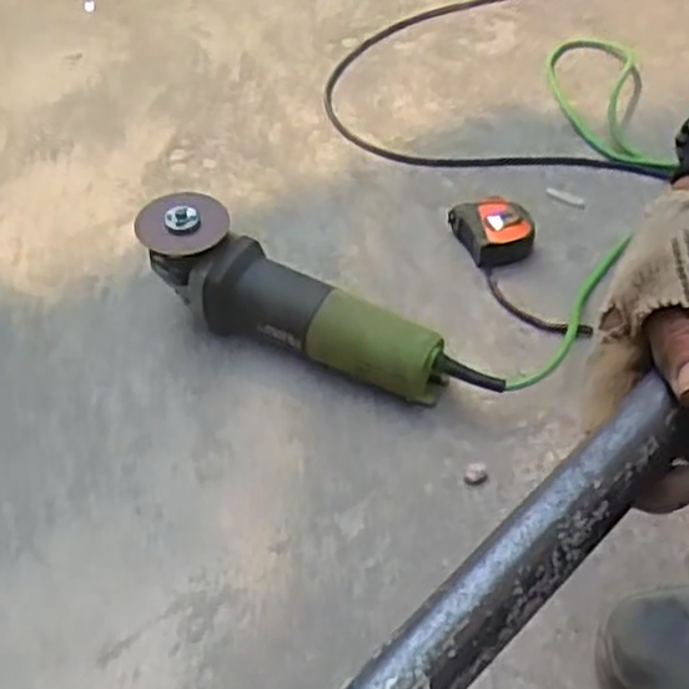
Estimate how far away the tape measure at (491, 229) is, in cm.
82.9
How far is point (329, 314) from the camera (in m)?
0.716
